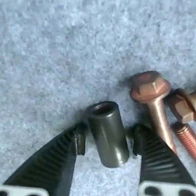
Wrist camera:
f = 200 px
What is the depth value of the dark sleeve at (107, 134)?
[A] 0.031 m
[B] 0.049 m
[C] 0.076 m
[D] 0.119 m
[D] 0.119 m
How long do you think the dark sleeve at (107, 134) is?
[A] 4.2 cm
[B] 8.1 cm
[A] 4.2 cm
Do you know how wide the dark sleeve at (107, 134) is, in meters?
0.019 m
